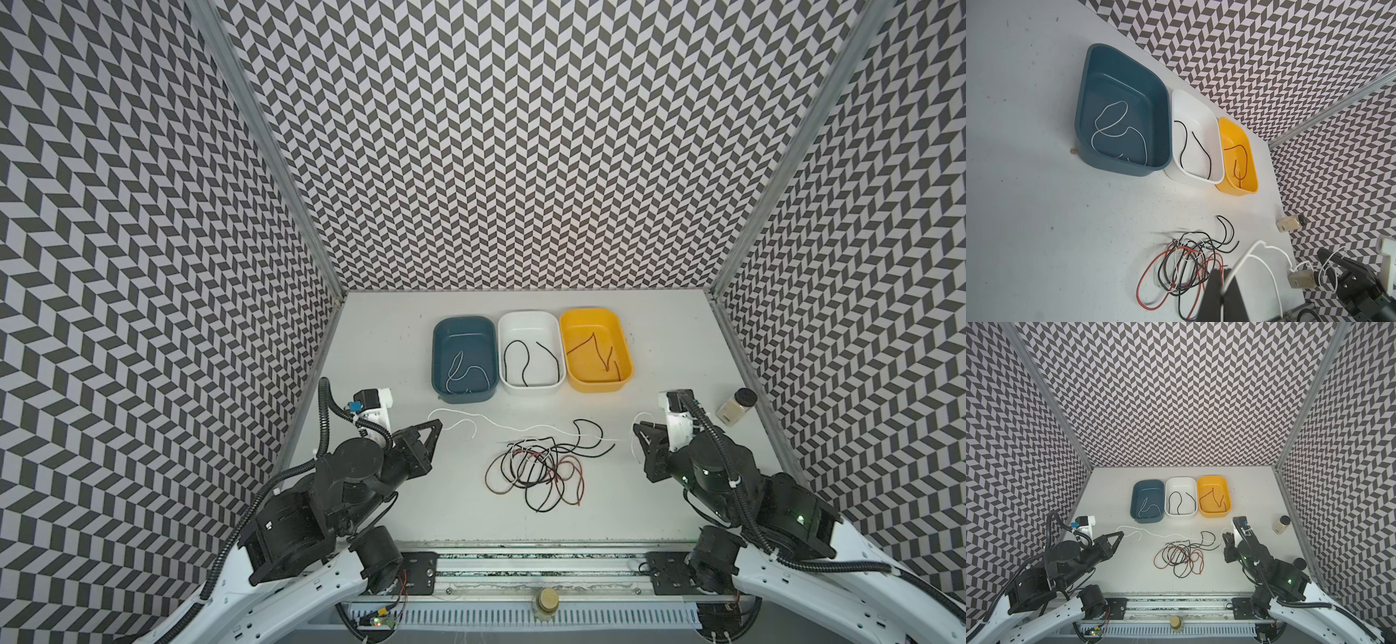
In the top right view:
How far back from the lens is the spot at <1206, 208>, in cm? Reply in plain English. Seen from the camera, the spot at <1206, 208> lies at a depth of 49.1 centimetres.
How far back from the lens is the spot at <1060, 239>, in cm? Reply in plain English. Seen from the camera, the spot at <1060, 239> lies at a depth of 29.8 centimetres.
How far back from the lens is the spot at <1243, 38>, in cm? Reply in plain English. Seen from the camera, the spot at <1243, 38> lies at a depth of 58.5 centimetres.
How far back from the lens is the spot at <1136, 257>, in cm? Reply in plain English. Seen from the camera, the spot at <1136, 257> lies at a depth of 33.8 centimetres.
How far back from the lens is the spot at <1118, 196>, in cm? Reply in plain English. Seen from the camera, the spot at <1118, 196> lies at a depth of 37.4 centimetres.
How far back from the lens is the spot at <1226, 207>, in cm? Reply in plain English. Seen from the camera, the spot at <1226, 207> lies at a depth of 54.2 centimetres.
